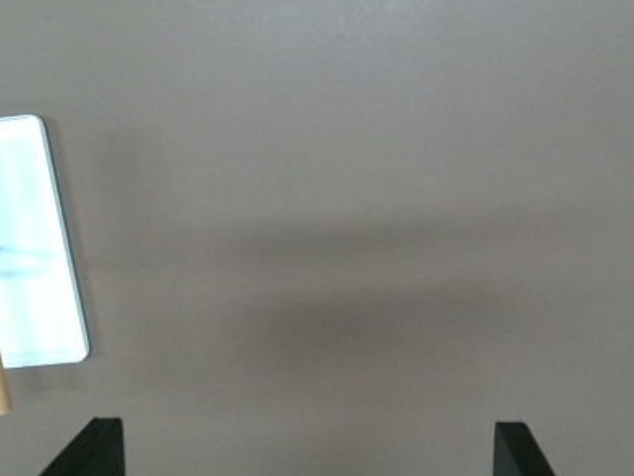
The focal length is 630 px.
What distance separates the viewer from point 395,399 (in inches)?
24.44

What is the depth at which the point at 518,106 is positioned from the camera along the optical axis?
54.0cm

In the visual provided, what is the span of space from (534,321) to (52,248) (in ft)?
1.51

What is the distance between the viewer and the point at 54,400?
65.5 centimetres

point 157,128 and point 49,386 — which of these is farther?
point 49,386

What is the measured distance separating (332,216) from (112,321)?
0.24 m

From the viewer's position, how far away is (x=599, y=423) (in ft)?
1.99

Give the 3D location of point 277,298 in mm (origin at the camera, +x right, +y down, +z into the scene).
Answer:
(-37, 57, 606)

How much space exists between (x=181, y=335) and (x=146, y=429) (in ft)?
0.36

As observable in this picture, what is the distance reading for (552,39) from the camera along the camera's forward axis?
52.3cm

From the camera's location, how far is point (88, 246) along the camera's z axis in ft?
2.00

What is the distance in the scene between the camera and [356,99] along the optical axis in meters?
0.55

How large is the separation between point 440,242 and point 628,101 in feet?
0.68

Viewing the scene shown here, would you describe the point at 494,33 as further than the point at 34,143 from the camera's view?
No

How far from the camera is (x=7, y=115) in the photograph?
585 millimetres

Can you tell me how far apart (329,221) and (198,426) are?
0.25 m

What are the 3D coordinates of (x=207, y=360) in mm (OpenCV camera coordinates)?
(-106, 119, 629)

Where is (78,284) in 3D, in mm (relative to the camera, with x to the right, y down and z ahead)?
(-229, 44, 620)

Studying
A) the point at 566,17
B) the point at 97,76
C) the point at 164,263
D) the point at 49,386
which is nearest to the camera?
the point at 566,17

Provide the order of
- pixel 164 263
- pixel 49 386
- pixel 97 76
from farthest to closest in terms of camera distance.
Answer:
pixel 49 386, pixel 164 263, pixel 97 76

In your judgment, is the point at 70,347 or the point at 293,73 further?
the point at 70,347

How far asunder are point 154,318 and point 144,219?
0.322ft

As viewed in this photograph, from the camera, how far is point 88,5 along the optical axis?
553 millimetres
